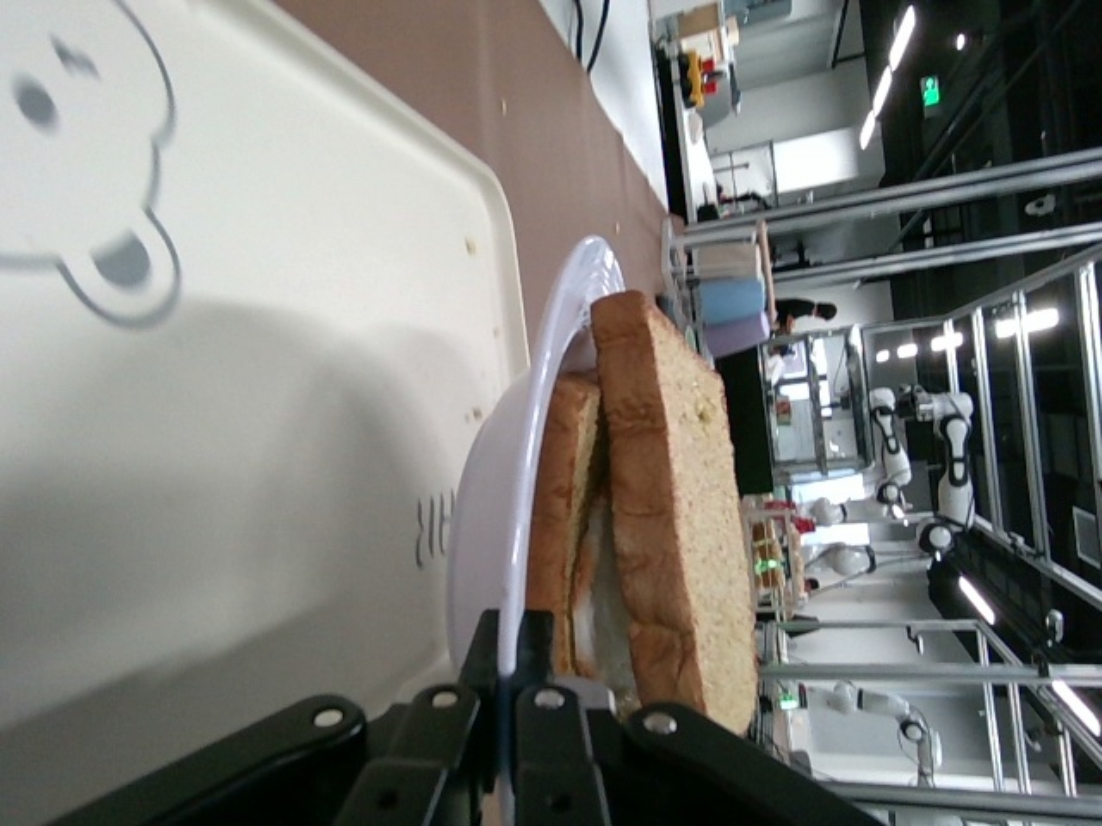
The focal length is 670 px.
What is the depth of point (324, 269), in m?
0.257
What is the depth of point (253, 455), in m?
0.213
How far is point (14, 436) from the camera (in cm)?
14.7
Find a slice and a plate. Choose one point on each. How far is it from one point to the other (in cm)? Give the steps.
Slice: at (675, 494), depth ≈ 19.4 cm
Plate: at (491, 520), depth ≈ 16.8 cm
Gap in the image plane ≈ 5.1 cm
Depth gap = 19.4 − 16.8 = 2.6 cm
Distance = √(gap in the image plane² + depth gap²) = √(5.1² + 2.6²) = 5.7 cm
